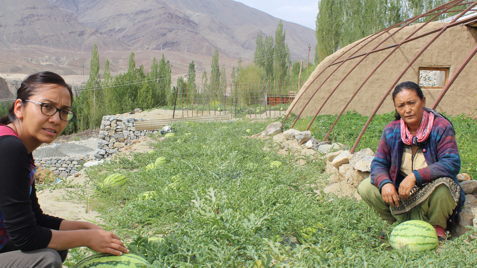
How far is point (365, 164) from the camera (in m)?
4.098
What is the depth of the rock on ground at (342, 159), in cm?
486.7
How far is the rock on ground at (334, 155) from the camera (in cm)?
538.7
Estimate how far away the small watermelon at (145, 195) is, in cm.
373.4
